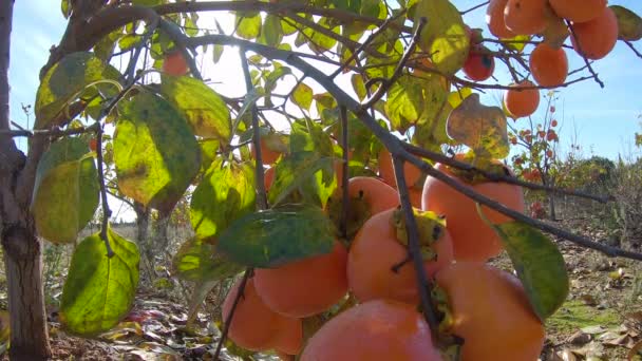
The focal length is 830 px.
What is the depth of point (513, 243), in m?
0.59
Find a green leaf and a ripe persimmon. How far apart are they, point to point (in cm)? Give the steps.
Green leaf: at (154, 152), depth: about 65.5 cm
Ripe persimmon: at (385, 259), depth: about 60.1 cm
Gap across the image: about 19.4 cm
Depth gap = 65.5 - 60.1 = 5.4 cm
Total distance = sqrt(gap across the image^2 + depth gap^2) = sqrt(19.4^2 + 5.4^2) = 20.1 cm
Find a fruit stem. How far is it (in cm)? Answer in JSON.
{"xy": [415, 248], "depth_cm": 56.4}
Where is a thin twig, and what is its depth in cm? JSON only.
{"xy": [498, 176], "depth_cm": 62.6}
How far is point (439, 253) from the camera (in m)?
0.62
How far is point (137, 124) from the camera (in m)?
0.66
